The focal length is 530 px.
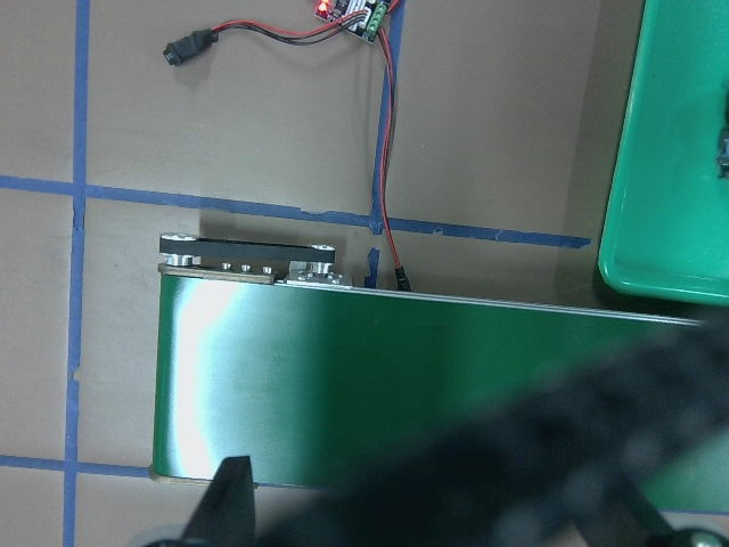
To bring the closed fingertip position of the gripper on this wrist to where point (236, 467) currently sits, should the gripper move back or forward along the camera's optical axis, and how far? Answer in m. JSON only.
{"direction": "back", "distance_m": 0.023}

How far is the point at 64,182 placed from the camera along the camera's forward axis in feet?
1.383

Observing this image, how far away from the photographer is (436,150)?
0.434 m

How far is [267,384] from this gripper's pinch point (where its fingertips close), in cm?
23.8

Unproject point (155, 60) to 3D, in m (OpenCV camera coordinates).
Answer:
(-0.165, -0.167, 0.411)

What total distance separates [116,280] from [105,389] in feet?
0.310

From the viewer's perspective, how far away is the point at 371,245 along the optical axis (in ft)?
1.451

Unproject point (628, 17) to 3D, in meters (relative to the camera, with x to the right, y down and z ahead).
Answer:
(0.211, -0.209, 0.427)

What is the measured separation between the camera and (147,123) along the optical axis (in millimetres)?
418

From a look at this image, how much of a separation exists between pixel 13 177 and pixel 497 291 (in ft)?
1.330

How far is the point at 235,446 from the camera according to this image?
1.266 ft

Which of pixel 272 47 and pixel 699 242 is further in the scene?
pixel 699 242

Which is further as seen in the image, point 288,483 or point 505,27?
point 505,27

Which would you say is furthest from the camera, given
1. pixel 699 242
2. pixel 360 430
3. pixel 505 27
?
pixel 699 242

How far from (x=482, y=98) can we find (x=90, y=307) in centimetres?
36.5

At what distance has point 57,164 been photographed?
1.375ft

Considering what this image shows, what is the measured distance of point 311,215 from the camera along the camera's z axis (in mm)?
436

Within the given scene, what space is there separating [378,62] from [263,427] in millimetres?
296

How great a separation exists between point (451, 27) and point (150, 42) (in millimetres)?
236

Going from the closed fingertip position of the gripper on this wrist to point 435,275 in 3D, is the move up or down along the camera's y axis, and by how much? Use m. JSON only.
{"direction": "up", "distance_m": 0.058}

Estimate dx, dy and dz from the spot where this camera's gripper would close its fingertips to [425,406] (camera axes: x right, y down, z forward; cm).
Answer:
(3.0, 3.9, 23.2)

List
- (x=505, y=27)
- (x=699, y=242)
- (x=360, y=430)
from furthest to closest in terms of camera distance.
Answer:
(x=699, y=242) > (x=505, y=27) > (x=360, y=430)

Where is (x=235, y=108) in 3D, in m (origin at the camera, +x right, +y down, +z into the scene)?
(-0.105, -0.133, 0.420)

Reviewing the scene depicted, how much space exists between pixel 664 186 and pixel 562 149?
0.095 meters

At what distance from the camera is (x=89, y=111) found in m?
0.414

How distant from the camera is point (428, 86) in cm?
42.6
